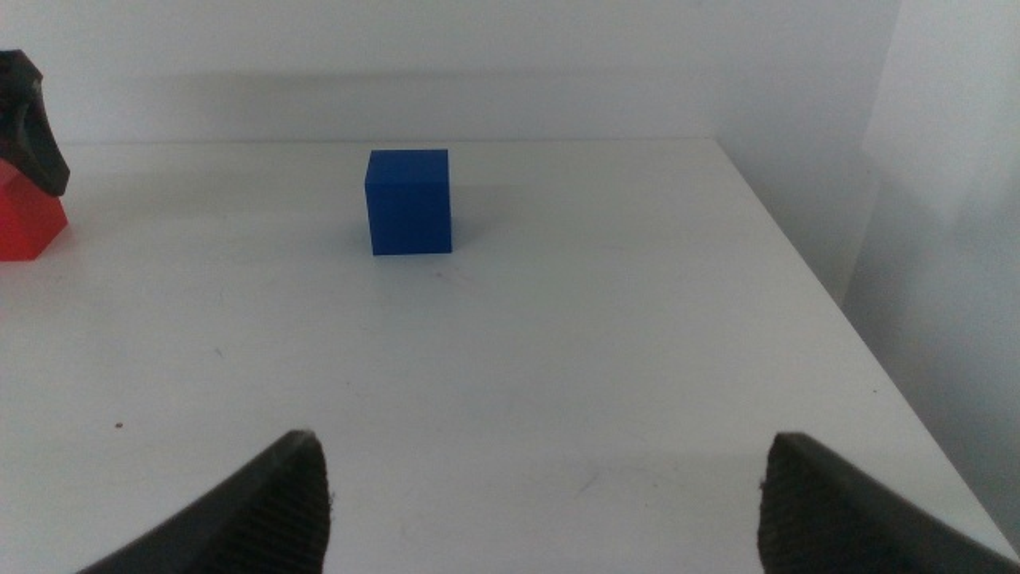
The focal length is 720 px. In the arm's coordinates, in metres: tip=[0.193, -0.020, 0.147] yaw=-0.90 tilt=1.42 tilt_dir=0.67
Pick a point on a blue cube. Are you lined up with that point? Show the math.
Blue cube: at (411, 201)
Where the gripper would land, going straight down: below the image
Error right in the image ≈ -0.067 m
Error up in the image ≈ 0.330 m
Image right, in the arm's axes = (cos(yaw), sin(yaw)) = (cos(-0.90), sin(-0.90)) = (0.622, -0.783)
Image up, in the arm's axes = (-sin(yaw), cos(yaw)) = (0.783, 0.622)
Move = error right × image right + error up × image up = -0.067 × (0.622, -0.783) + 0.330 × (0.783, 0.622) = (0.217, 0.258) m
Target = tip + move = (0.193, -0.020) + (0.217, 0.258) = (0.410, 0.238) m
Length of the move = √(0.217² + 0.258²) = 0.337 m
Lined up (within 0.02 m)? 0.337 ≥ 0.02, so no
